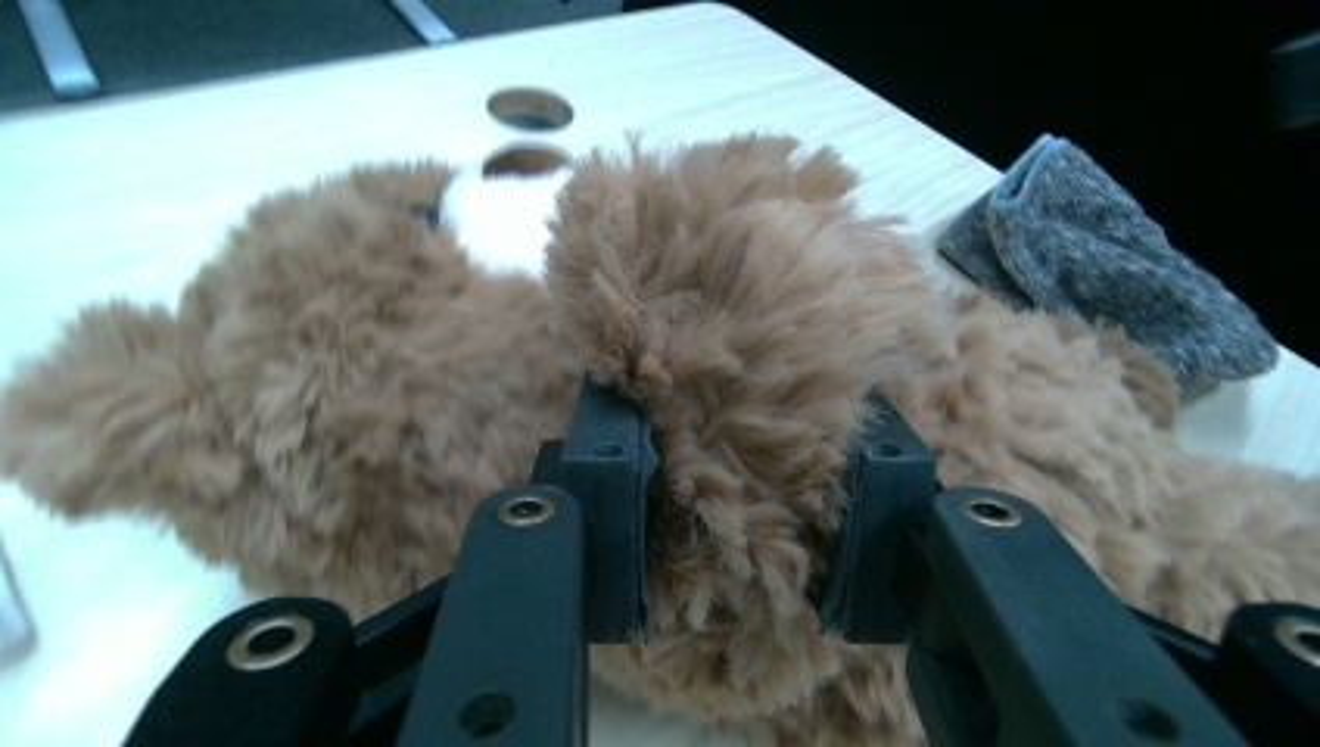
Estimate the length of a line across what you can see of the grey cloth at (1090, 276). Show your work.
True size ≈ 12.9 cm
Edges: (997, 187), (1208, 389)
Apparent size = √((1208 − 997)² + (389 − 187)²) = 292 px
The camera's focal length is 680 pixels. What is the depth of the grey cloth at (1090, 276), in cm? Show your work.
Distance from the camera = focal length × true size / apparent size = 680 × 12.9 / 292 = 30.0 cm
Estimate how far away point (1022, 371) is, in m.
0.122
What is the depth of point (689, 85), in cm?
44.4
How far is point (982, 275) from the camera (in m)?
0.349
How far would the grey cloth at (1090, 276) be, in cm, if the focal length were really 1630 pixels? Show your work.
Distance from the camera = focal length × true size / apparent size = 1630 × 12.9 / 292 = 72.0 cm
